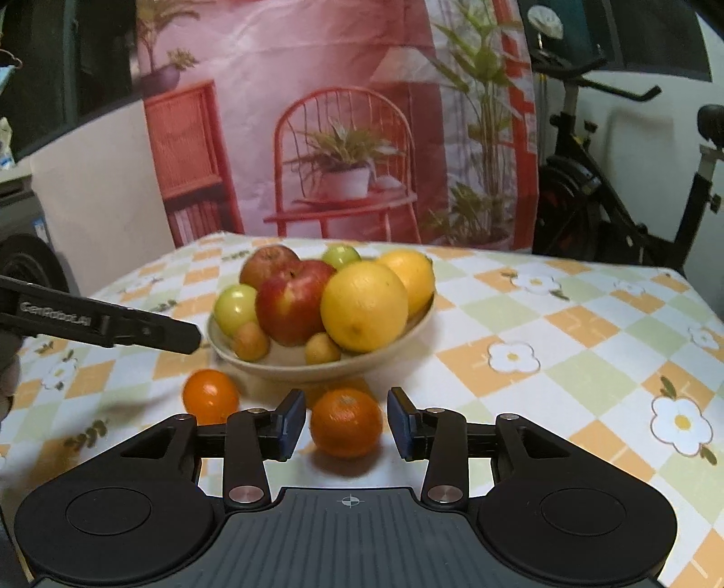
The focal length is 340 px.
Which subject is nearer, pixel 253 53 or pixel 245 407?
pixel 245 407

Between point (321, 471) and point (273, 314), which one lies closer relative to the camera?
point (321, 471)

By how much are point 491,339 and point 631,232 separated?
2.800 feet

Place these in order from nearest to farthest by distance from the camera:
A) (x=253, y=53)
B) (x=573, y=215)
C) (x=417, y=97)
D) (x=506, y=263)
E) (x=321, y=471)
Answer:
(x=321, y=471)
(x=506, y=263)
(x=253, y=53)
(x=417, y=97)
(x=573, y=215)

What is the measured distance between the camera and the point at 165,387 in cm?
24.0

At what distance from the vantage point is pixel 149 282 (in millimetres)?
473

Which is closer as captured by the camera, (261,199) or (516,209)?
(261,199)

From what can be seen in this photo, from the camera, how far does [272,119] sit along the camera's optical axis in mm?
782

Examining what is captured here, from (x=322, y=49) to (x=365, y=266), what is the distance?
86.6 centimetres

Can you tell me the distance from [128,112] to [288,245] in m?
1.00

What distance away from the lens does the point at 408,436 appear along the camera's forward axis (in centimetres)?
9.6

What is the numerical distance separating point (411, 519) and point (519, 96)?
4.196 ft

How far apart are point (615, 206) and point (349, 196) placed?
0.88 metres

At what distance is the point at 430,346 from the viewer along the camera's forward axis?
0.816 ft

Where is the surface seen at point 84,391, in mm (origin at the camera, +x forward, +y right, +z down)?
(242, -247, 70)

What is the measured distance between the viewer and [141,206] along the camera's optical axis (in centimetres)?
104.6

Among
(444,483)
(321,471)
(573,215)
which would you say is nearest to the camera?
(444,483)

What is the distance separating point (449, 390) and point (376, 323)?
66mm

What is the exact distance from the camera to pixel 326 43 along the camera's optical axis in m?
0.70

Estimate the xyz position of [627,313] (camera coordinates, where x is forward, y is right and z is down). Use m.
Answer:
(0.239, 0.268, -0.002)

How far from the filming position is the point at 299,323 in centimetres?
23.2

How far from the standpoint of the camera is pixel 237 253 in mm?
538

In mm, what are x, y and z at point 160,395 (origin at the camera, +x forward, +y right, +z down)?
(232, -146, 63)
